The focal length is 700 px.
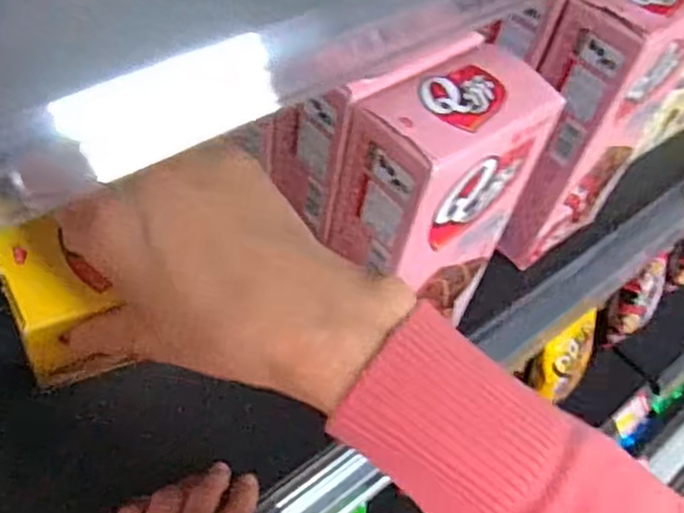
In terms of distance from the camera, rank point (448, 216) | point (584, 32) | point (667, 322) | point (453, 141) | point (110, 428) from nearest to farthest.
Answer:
1. point (453, 141)
2. point (448, 216)
3. point (584, 32)
4. point (110, 428)
5. point (667, 322)

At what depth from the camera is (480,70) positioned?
1.271 ft

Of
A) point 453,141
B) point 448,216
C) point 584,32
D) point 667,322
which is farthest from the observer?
point 667,322

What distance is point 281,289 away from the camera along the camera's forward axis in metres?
0.245

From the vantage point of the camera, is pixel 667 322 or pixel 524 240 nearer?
pixel 524 240

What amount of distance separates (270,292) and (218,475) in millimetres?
232

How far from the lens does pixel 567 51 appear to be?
479mm

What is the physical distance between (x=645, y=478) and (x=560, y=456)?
0.113ft

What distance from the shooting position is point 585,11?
1.511 feet

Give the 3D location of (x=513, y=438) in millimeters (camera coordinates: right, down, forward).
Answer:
(56, 61, 233)

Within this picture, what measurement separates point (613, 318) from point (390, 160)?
3.193ft

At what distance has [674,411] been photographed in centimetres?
153.6

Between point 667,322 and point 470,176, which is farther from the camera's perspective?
point 667,322

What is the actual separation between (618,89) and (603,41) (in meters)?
0.032

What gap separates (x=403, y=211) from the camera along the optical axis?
1.210ft

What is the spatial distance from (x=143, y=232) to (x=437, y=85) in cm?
19.3

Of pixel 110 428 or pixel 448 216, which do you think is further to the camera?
pixel 110 428

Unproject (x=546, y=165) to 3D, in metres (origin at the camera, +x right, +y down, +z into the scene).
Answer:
(0.150, -0.066, 0.528)

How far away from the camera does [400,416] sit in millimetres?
234

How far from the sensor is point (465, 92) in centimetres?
37.4

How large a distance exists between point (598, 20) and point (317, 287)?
1.024 ft

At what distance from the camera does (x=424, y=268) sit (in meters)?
0.413

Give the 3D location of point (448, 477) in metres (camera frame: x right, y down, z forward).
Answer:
(0.035, 0.074, 0.233)
